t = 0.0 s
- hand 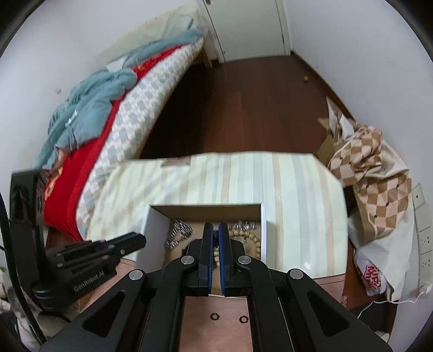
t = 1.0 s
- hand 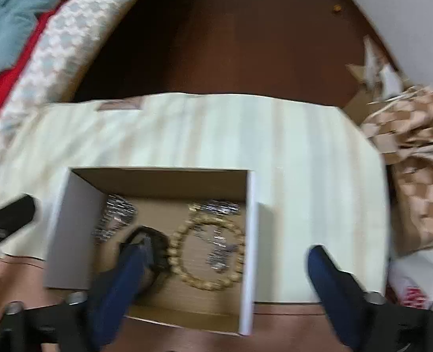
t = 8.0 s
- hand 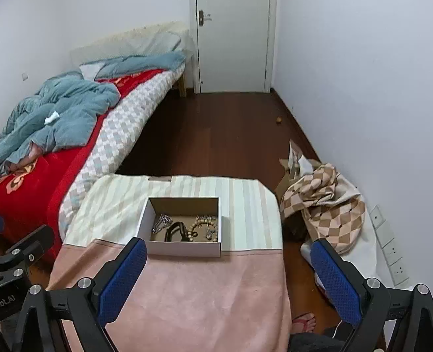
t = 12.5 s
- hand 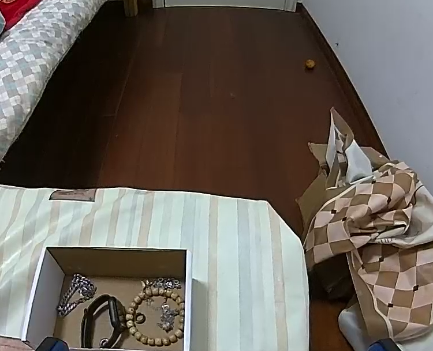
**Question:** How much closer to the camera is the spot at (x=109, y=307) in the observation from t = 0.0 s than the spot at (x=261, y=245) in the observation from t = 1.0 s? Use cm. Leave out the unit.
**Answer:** 18.4

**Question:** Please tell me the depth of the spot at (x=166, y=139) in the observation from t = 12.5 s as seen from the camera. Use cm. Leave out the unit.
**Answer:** 129.8

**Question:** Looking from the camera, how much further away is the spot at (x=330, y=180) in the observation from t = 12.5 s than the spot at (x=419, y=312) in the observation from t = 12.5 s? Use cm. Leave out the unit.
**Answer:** 28.6

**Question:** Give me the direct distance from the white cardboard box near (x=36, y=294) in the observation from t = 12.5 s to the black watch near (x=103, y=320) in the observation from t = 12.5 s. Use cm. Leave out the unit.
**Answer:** 9.2

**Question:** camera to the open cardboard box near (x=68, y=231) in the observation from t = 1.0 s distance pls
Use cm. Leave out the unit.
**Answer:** 20.5

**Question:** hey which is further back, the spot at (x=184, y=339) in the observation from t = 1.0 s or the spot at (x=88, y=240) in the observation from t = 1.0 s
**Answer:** spot at (x=88, y=240) in the observation from t = 1.0 s

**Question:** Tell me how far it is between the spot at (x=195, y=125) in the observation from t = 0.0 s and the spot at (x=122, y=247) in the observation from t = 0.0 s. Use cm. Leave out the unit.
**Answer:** 112.4

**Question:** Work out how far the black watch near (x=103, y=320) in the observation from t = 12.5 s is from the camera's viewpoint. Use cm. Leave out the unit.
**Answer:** 39.7

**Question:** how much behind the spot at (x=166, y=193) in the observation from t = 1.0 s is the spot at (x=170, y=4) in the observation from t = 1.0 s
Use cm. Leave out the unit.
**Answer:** 107.3

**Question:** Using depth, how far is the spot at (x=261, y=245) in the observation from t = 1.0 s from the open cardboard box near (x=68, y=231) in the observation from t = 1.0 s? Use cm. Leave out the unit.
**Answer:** 19.1

